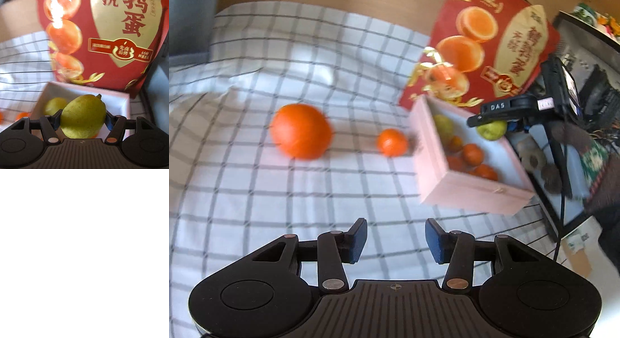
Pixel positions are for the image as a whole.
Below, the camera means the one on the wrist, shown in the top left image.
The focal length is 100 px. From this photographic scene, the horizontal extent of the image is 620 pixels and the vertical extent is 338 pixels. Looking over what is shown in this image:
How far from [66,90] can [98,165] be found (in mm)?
207

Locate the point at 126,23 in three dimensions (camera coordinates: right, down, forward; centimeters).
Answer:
(6.3, -9.4, 12.0)

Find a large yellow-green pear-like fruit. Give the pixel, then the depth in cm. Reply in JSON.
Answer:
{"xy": [83, 116], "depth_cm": 9.7}

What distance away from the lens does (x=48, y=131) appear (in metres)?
0.064

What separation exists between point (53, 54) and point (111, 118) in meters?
0.197

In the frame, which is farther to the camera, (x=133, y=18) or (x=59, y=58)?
(x=59, y=58)

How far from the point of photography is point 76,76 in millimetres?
221

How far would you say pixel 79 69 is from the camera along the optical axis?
20.6 centimetres

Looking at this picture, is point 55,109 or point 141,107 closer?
point 55,109

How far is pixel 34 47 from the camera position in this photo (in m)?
0.280

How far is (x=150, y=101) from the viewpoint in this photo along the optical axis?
8.65 inches

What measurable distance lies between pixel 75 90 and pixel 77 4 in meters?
0.177

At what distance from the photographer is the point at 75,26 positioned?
0.478ft

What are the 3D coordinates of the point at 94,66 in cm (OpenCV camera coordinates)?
(2.0, -3.6, 19.0)

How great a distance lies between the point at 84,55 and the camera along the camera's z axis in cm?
17.9

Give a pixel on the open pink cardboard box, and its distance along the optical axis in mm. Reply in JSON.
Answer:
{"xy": [126, 103], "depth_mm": 204}

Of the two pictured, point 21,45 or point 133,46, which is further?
point 21,45

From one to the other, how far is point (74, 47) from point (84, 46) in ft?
0.064

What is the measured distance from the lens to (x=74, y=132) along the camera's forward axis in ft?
0.316
